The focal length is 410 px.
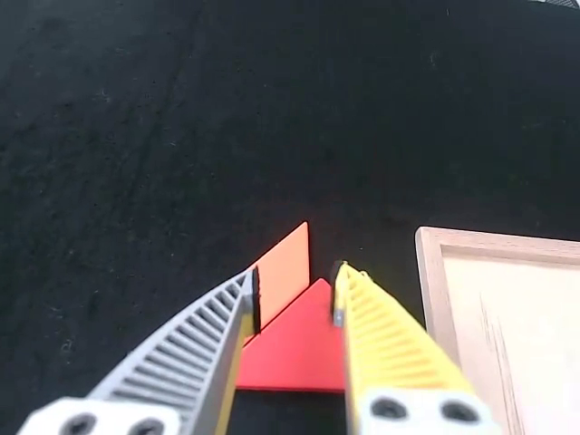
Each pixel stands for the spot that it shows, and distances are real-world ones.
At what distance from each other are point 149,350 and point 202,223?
0.129m

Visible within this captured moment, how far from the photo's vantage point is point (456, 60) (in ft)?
1.015

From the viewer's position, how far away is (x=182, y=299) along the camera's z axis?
195mm

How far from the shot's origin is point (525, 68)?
31.1 cm

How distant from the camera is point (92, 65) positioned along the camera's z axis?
273mm

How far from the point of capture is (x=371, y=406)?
7.4 centimetres

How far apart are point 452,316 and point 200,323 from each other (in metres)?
0.141

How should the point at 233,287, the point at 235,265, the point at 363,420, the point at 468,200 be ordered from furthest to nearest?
the point at 468,200, the point at 235,265, the point at 233,287, the point at 363,420

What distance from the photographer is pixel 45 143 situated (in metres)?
0.238

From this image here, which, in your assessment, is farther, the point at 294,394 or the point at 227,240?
the point at 227,240

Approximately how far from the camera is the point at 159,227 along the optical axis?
21.4 centimetres

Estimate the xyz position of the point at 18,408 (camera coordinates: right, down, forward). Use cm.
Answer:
(-10.5, 7.8, 16.5)

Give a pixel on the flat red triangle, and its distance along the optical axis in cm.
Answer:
[294,354], 17.8 cm

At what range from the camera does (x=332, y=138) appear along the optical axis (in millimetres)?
257

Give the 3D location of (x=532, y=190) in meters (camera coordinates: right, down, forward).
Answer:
(0.151, -0.013, 0.248)

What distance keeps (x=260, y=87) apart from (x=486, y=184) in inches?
6.09

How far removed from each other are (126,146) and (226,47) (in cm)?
10.8

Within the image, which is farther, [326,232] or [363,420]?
[326,232]
